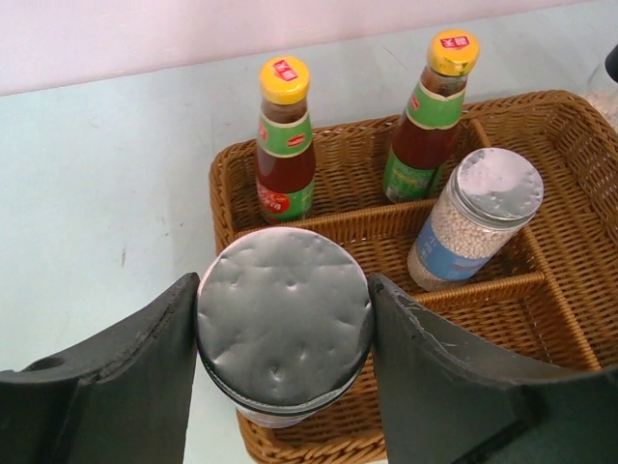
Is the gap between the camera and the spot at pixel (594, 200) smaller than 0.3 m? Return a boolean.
False
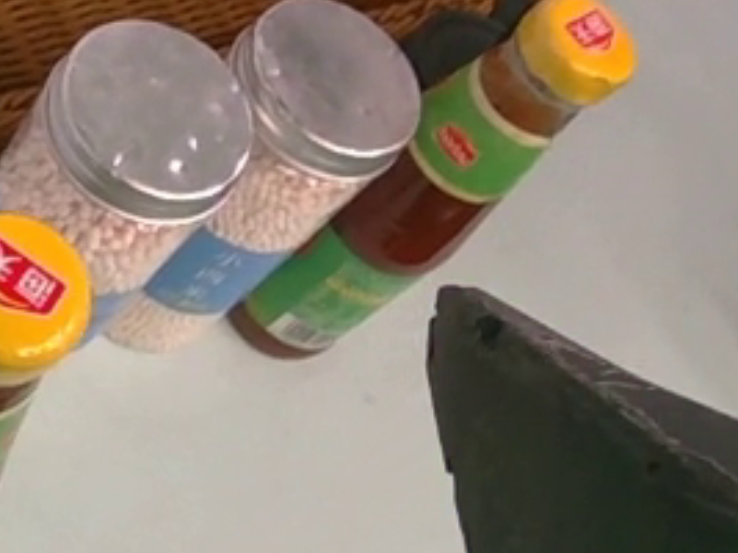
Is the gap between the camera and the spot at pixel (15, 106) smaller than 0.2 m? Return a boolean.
False
